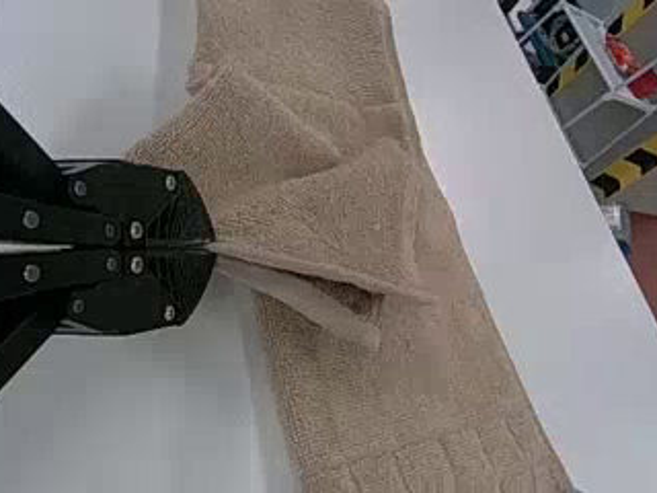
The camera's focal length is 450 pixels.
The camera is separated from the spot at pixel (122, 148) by 26.5 centimeters.
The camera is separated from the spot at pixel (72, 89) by 26.9 centimeters.
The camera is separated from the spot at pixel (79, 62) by 28.0 centimeters.
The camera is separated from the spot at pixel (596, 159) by 205.0 centimeters.
